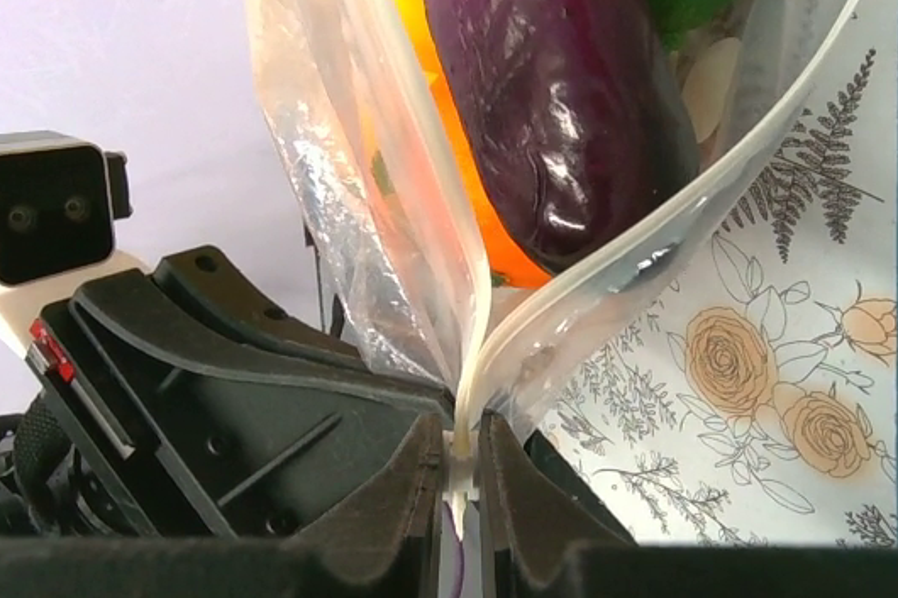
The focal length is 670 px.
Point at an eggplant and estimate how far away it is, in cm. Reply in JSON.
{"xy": [580, 134], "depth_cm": 12.9}
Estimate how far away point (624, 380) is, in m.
0.287
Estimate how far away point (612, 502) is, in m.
0.318
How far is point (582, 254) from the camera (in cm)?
13.9
